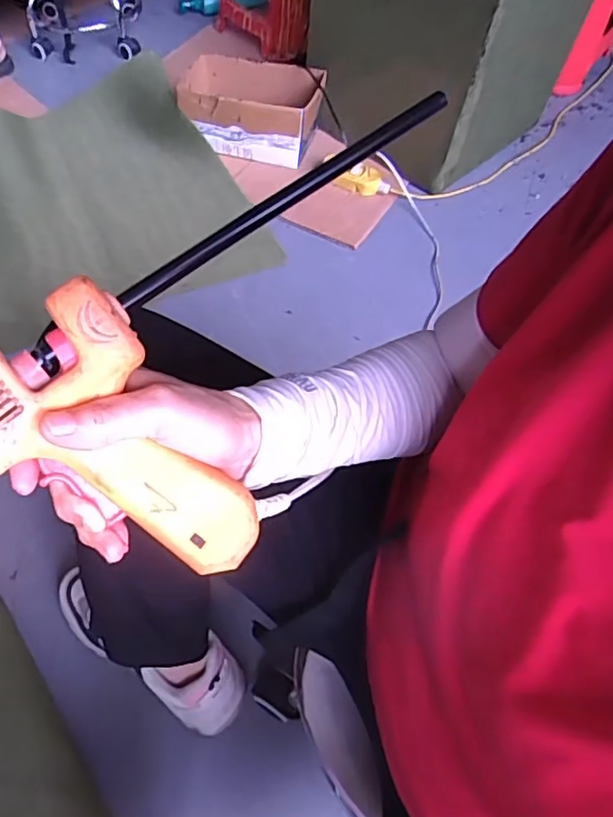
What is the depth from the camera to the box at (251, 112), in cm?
129.5
